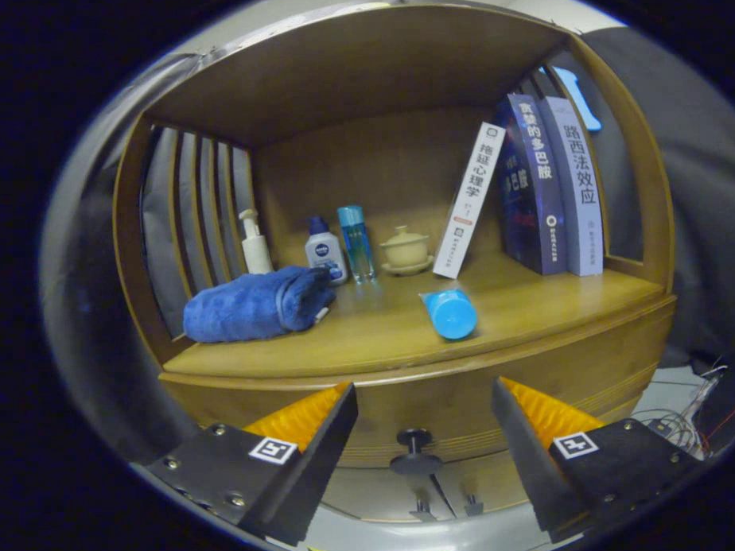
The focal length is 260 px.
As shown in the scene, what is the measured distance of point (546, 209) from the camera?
249 mm

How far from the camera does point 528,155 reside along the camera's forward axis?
0.793 ft

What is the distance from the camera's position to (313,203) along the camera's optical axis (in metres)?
0.563

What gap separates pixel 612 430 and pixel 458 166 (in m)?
0.571

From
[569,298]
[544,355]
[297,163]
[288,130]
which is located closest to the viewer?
[544,355]

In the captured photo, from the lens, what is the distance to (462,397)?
14.7 cm

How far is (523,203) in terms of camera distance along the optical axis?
292 mm

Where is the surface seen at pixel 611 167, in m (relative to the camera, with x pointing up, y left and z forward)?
(0.404, -0.694, 0.453)

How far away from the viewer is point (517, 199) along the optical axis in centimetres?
31.0

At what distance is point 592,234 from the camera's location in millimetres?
214

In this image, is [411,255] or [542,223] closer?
[542,223]

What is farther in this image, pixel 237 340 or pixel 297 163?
pixel 297 163

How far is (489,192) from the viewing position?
452 millimetres

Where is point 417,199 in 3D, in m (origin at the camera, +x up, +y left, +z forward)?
(0.186, -0.099, 0.523)

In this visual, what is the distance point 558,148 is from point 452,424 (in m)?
0.356

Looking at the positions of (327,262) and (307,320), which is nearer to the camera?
(307,320)

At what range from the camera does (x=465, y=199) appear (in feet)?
1.142

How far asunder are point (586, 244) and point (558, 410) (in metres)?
0.245

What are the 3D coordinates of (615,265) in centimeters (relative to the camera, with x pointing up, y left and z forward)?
(1.8, -28.0, 19.9)

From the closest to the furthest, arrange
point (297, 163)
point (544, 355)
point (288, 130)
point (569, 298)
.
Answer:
1. point (544, 355)
2. point (569, 298)
3. point (288, 130)
4. point (297, 163)

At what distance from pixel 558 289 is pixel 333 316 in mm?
243

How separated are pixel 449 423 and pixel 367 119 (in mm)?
590
